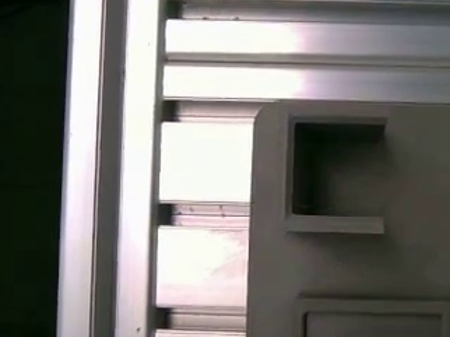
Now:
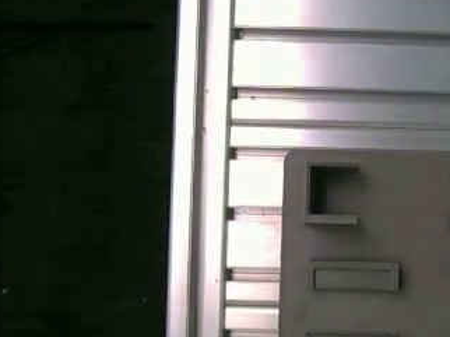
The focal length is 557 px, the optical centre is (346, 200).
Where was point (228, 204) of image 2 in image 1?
[160, 198]
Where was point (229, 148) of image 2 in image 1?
[163, 103]
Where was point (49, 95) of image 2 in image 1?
[21, 80]
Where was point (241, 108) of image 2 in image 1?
[182, 35]
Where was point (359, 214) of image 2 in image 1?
[386, 216]
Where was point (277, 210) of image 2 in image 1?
[242, 208]
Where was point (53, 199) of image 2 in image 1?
[25, 197]
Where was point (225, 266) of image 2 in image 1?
[154, 303]
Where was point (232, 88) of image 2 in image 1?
[168, 2]
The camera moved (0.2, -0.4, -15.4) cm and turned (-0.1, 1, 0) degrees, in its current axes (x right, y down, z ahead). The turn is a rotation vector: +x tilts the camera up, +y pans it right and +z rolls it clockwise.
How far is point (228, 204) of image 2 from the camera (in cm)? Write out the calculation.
Match in image 1: (160, 198)
Lens distortion: small
With the camera's turn undone = (160, 198) rotated by (0.1, -1, 0) degrees = (149, 197)
Parallax in x = 149 - 228 = -79 px
Pixels from centre = 149 - 346 = -197 px
Depth = (focal length * move right - pixels from centre * move ahead) / parallax = (557 * 0.2 - (-197) * (-15.4)) / (-79) = (111.4 - 3033.8) / (-79) = -2922.4 / (-79) = 37.0 cm
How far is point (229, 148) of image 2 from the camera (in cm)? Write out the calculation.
Match in image 1: (163, 103)
Lens distortion: small
With the camera's turn undone = (163, 103) rotated by (0.1, -1, 0) degrees = (152, 101)
Parallax in x = 152 - 229 = -77 px
Pixels from centre = 152 - 346 = -194 px
Depth = (focal length * move right - pixels from centre * move ahead) / parallax = (557 * 0.2 - (-194) * (-15.4)) / (-77) = (111.4 - 2987.6) / (-77) = -2876.2 / (-77) = 37.4 cm
